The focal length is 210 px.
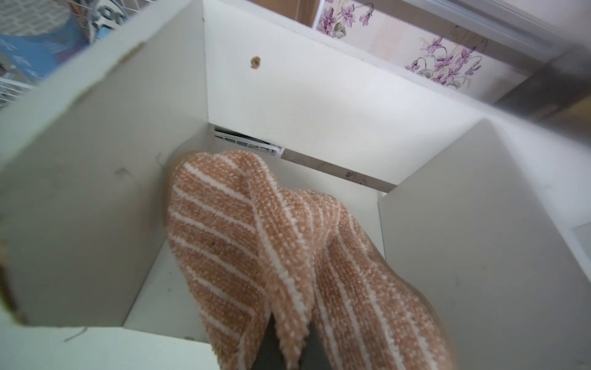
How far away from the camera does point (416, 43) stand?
0.322 m

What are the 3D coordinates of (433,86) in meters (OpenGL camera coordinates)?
(0.090, 0.057, -0.131)

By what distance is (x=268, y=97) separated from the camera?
0.146 metres

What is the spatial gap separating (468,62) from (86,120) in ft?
1.563

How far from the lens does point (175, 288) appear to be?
0.133m

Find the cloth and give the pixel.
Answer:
(255, 240)

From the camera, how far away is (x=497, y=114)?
0.461 feet

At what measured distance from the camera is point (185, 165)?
0.391 ft

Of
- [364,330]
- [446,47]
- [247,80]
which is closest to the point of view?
[364,330]

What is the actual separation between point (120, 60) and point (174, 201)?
0.222ft

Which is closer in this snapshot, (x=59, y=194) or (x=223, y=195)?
(x=59, y=194)

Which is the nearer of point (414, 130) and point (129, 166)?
point (129, 166)

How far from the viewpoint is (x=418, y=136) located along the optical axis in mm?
150

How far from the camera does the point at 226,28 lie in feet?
0.386

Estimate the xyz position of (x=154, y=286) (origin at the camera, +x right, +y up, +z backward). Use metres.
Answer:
(-0.086, -0.061, -0.130)

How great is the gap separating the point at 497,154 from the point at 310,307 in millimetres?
136

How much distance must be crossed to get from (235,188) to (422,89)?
0.124 m

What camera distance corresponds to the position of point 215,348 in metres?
0.096
